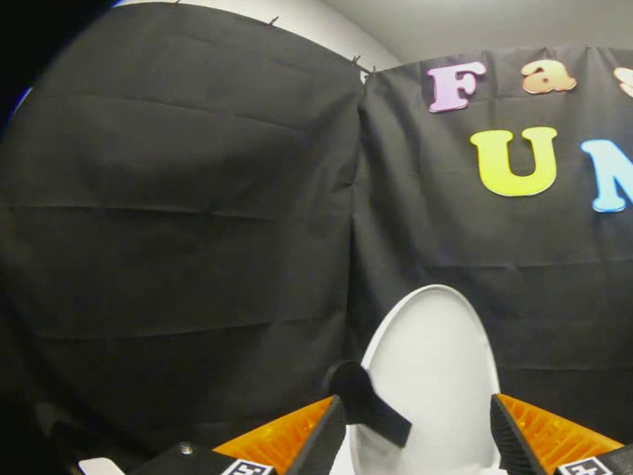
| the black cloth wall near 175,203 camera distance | 80.1cm. |
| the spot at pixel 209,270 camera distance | 84.4cm. |
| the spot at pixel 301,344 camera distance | 97.6cm. |
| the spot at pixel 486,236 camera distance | 89.5cm. |
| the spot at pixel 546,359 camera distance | 68.9cm. |
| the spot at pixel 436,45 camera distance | 167.7cm. |
